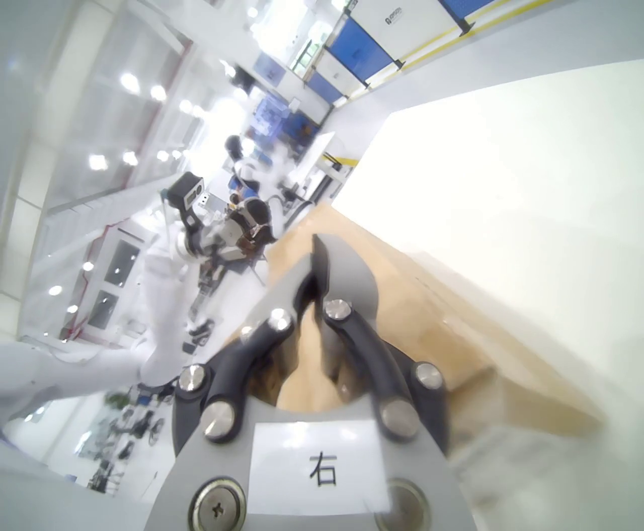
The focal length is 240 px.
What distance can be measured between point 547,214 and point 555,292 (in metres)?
0.085

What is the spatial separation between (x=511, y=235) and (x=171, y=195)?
1.513 feet

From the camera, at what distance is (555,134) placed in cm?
25.6

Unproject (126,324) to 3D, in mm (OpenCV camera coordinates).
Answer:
(-4794, 1671, 5968)

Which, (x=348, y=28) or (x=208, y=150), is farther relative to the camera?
(x=208, y=150)

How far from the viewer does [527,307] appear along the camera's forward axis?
214 mm

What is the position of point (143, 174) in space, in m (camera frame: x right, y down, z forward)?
(-4.226, -2.053, 5.782)

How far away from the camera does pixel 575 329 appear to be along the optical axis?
0.176m

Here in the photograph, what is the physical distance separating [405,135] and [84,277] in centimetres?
785.9

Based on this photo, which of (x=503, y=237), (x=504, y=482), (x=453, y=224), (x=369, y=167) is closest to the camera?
(x=504, y=482)

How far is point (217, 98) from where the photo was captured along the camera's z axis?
5.521 metres

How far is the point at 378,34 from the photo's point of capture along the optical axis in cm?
319.1

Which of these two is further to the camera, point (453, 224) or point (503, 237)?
point (453, 224)

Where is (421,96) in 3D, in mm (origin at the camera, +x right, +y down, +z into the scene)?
(1151, -1757, 2543)

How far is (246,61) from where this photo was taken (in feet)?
16.693

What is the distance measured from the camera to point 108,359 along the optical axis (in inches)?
19.43

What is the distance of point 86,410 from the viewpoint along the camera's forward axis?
4.362 metres

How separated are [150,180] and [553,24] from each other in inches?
288.63

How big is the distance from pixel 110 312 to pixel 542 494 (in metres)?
7.998

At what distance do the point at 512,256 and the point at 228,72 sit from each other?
23.044ft

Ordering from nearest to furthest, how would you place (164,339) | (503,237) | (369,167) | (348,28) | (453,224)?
(503,237)
(453,224)
(164,339)
(369,167)
(348,28)

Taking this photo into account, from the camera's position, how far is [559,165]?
238 mm

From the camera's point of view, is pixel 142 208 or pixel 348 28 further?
pixel 142 208
